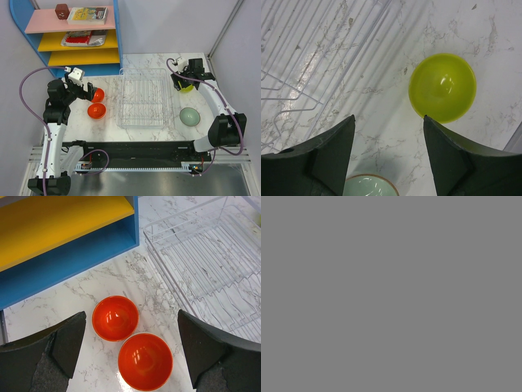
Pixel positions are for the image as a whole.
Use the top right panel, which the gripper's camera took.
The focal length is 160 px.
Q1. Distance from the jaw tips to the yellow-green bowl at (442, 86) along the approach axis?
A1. Roughly 12.5 centimetres.

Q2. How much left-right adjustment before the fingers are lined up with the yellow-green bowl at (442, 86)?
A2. Around 9.9 centimetres to the right.

